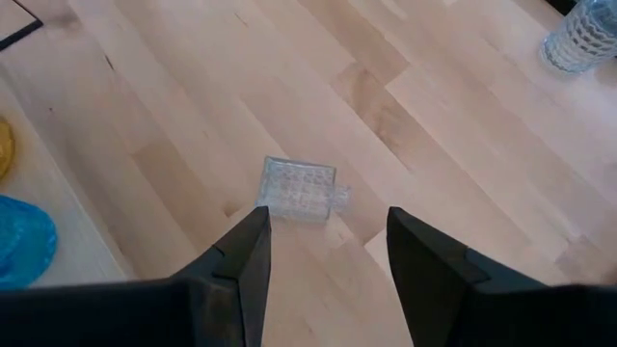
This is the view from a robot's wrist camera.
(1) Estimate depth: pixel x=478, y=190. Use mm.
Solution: approx. 344mm
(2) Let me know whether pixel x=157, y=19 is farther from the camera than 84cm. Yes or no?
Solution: no
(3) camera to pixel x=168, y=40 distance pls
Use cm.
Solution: approx. 40cm
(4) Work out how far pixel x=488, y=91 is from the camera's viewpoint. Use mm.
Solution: approx. 370mm
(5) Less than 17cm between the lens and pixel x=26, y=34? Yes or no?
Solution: no
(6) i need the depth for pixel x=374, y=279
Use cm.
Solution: approx. 33cm
